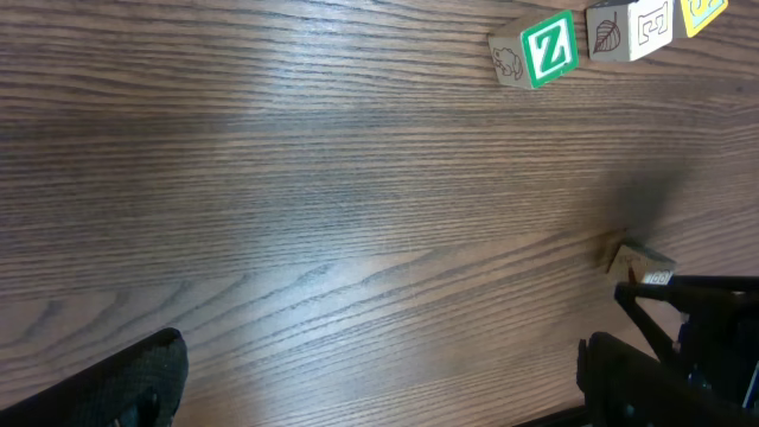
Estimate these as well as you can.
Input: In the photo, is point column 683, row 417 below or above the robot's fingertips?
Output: below
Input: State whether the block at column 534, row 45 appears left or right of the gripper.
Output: right
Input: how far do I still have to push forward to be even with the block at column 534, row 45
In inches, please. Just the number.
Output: 5.4
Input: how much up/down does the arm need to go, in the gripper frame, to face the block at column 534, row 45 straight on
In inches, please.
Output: 2.5 up
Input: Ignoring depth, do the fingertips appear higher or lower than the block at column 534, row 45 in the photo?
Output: lower
